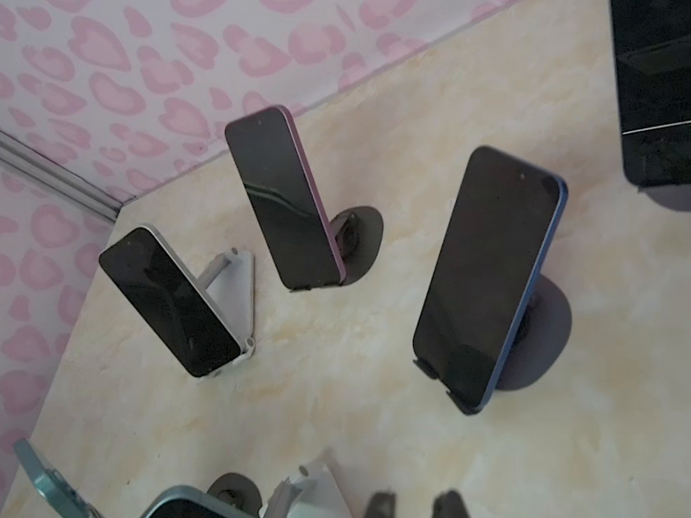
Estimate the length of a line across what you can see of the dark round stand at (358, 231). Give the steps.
Actual size ≈ 6.7 cm
Opposite edges: (354, 207), (365, 273)
Size in the image = √((365 − 354)² + (273 − 207)²) = 67 px
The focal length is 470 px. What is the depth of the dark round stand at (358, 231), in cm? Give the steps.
Distance from the camera = focal length × actual size / size in the image = 470 × 6.7 / 67 = 47.0 cm
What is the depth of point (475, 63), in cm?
48.1
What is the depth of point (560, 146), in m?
0.38
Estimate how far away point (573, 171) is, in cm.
36.2
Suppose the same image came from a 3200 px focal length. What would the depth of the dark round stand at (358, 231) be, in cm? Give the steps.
Distance from the camera = focal length × actual size / size in the image = 3200 × 6.7 / 67 = 320.0 cm
